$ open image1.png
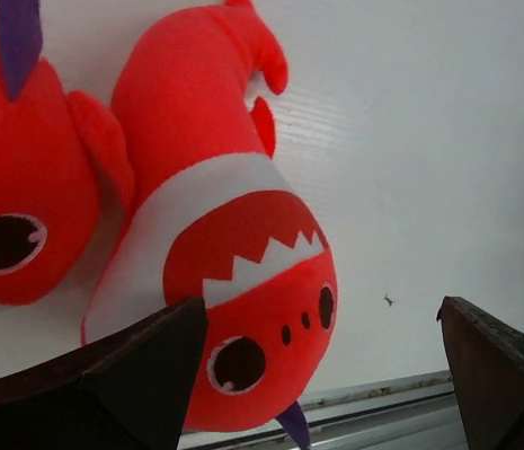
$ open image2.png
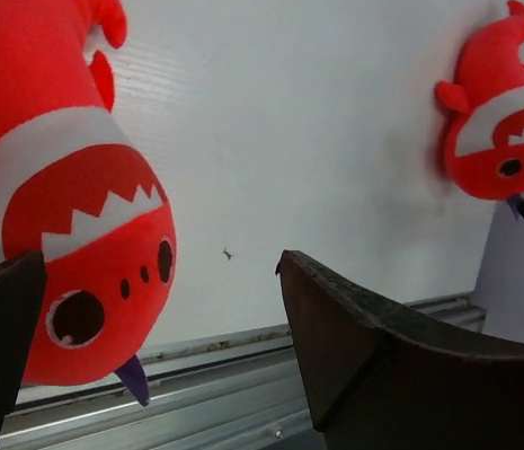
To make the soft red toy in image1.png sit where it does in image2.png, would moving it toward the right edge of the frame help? no
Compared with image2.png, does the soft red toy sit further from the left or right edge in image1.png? left
